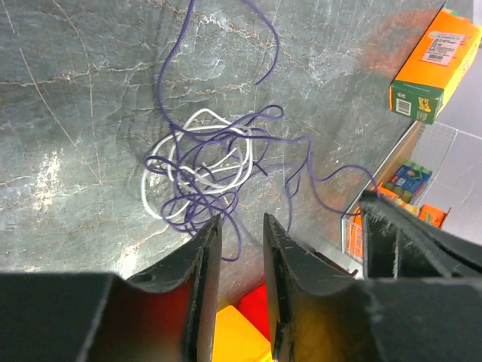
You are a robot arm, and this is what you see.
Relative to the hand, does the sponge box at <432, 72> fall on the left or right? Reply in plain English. Right, I think.
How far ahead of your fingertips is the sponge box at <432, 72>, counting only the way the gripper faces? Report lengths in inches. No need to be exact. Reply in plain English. Still 12 inches.
